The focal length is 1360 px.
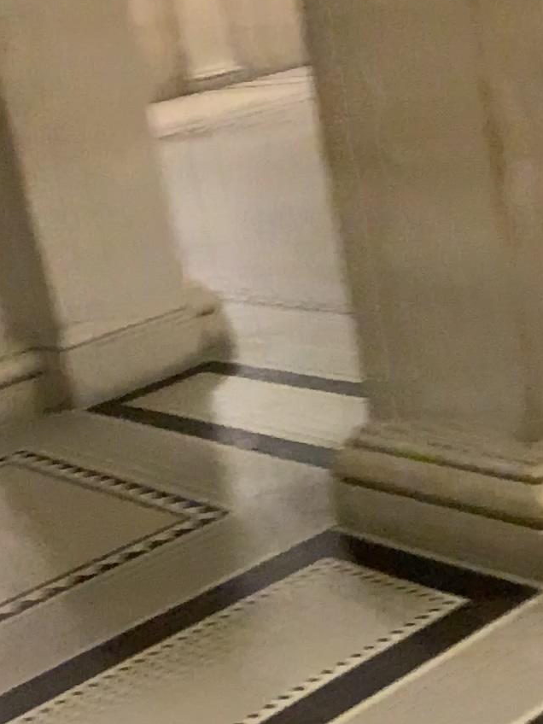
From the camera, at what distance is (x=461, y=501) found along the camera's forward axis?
308cm

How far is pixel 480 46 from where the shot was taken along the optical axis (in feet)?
9.35

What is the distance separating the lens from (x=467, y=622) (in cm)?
287

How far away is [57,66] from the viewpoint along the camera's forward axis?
491 cm

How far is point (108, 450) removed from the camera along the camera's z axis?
14.7ft

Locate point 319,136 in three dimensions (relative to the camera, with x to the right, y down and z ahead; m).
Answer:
(0.11, -0.50, 3.07)

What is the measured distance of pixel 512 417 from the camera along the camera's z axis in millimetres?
3090

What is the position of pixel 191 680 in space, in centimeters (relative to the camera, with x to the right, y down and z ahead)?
(-17, 68, 285)

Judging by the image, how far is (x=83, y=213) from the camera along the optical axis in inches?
199

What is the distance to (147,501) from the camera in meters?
3.93

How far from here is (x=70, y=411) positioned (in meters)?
4.98

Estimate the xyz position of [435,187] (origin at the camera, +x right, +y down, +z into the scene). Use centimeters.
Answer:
(36, -39, 307)
